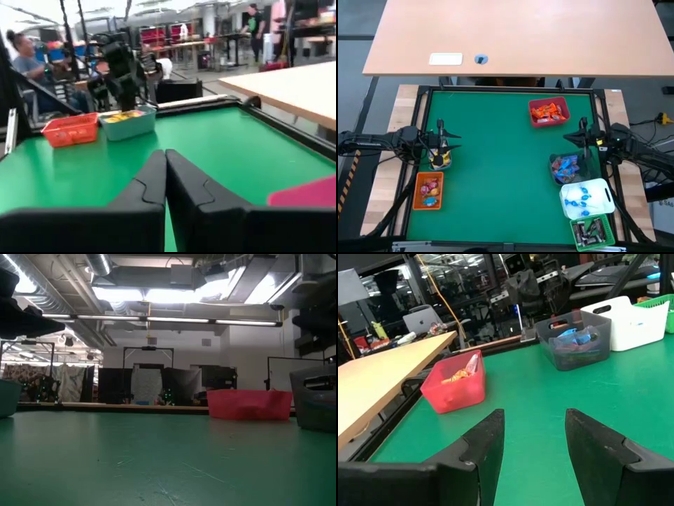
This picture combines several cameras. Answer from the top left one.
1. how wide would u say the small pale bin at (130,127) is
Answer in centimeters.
roughly 7.7 centimeters
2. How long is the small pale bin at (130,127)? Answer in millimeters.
roughly 155 millimeters
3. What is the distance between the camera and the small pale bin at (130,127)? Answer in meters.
roughly 0.664 meters
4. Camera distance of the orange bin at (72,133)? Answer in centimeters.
roughly 68.7 centimeters
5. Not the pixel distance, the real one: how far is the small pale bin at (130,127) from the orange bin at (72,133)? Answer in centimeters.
roughly 17.9 centimeters
